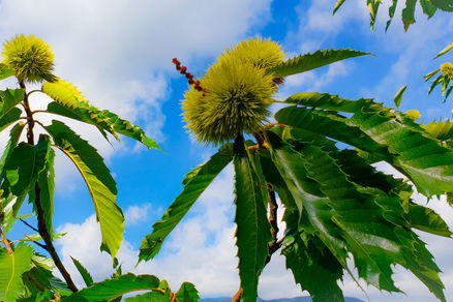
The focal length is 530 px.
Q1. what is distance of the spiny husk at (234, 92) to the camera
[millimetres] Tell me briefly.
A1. The spiny husk at (234, 92) sits about 432 mm away.

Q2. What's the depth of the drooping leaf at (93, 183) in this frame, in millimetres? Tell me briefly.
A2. The camera is 551 mm from the drooping leaf at (93, 183).

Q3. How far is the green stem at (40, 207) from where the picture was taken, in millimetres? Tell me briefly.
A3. Approximately 534 mm.

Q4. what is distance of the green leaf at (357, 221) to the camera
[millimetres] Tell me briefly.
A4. I'd estimate 359 mm.

